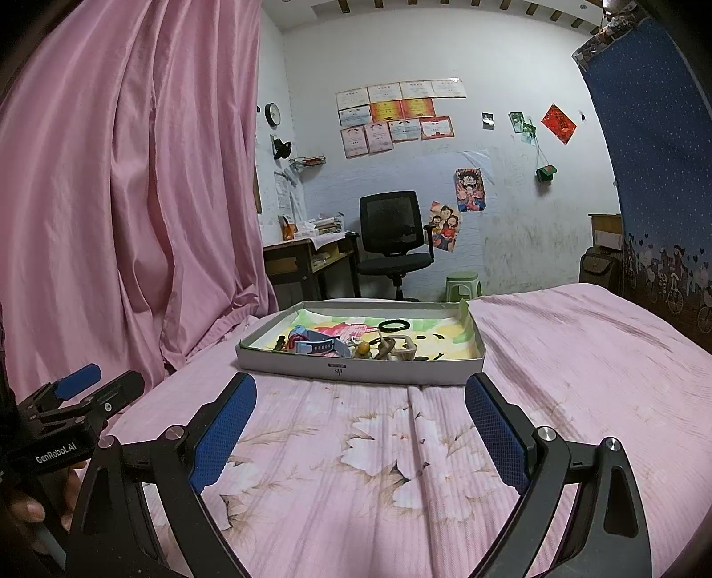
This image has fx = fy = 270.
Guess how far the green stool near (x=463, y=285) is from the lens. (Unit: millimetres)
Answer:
1875 mm
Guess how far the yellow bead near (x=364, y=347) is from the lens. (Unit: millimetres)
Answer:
370 mm
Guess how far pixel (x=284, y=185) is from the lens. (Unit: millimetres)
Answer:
1791 mm
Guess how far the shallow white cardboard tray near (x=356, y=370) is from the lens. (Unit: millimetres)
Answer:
320 mm
